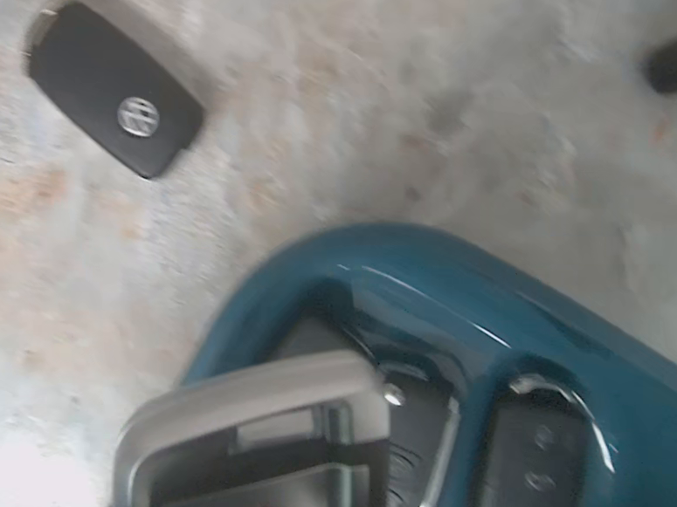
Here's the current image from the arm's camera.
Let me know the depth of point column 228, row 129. I'd say 216 millimetres.
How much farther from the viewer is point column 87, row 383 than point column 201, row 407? Roughly 142 millimetres farther from the camera.
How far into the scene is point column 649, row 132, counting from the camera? Around 229 millimetres.
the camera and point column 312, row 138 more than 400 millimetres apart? no
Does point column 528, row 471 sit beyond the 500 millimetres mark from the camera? no
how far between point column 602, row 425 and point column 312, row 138 Around 140 millimetres, point to point.
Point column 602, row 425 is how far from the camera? Looks like 230 millimetres.
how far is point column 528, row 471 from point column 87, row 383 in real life About 161 millimetres apart.
